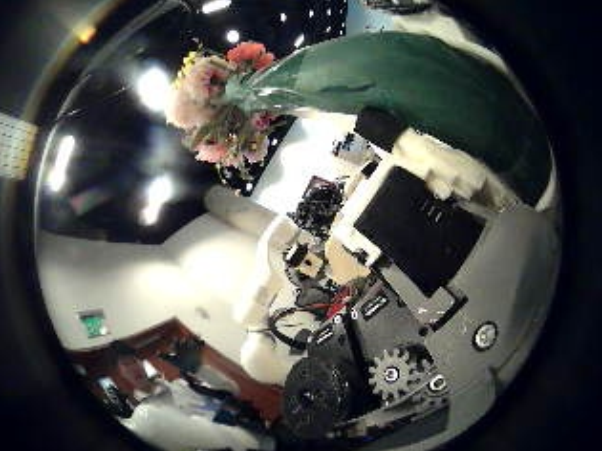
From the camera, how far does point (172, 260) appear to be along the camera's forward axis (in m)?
1.697

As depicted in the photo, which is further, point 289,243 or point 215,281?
point 215,281

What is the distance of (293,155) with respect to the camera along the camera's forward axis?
4319 millimetres

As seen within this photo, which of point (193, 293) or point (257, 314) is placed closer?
point (257, 314)

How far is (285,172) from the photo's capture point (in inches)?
166.14

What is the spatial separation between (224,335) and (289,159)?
4.524m

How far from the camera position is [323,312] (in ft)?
6.468

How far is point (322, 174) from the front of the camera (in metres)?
4.154

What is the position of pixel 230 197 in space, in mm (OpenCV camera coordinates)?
(-1428, -560, 2718)

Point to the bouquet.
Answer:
[379,85]

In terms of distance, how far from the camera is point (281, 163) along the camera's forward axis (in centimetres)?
429.2

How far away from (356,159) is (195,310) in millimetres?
4937

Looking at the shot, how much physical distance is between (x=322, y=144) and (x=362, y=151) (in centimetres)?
135.5

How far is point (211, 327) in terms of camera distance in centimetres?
118.2

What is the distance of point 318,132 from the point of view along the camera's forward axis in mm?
4412

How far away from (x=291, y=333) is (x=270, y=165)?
14.246ft

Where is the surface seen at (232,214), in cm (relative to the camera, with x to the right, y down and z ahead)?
(-134.5, -20.4, 266.5)

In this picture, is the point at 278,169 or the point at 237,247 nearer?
the point at 237,247
